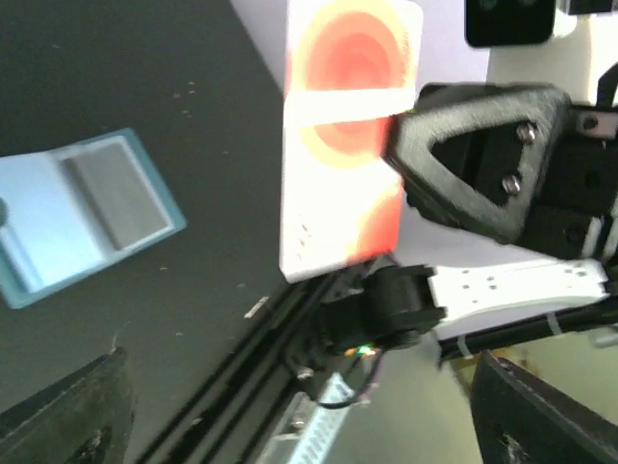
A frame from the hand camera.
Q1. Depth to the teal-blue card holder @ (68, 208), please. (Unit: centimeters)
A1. approximately 32.7 centimeters

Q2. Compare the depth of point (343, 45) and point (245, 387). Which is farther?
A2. point (245, 387)

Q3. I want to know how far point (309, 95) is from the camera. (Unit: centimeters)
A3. approximately 12.5 centimeters

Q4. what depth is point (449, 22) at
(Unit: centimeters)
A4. approximately 65.1 centimeters

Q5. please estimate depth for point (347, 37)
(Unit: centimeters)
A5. approximately 12.8 centimeters

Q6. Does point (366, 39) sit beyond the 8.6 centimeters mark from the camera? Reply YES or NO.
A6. YES

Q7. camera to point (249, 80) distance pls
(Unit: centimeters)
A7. approximately 64.7 centimeters

